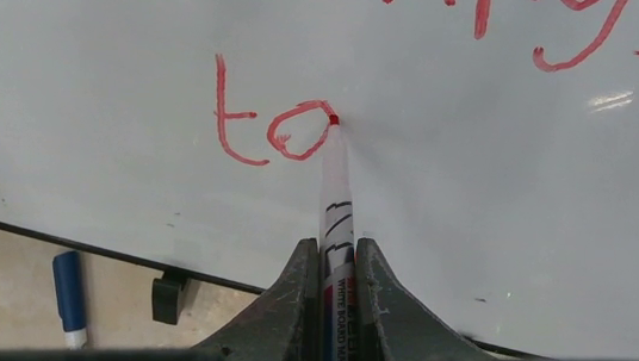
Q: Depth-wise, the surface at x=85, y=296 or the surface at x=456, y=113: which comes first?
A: The surface at x=456, y=113
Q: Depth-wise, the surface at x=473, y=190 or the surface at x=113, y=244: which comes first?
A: The surface at x=473, y=190
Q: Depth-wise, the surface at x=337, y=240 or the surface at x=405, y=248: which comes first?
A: The surface at x=337, y=240
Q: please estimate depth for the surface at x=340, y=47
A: 0.165 m
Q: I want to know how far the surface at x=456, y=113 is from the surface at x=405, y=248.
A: 0.074 m
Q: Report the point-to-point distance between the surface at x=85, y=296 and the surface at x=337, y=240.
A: 0.211 m
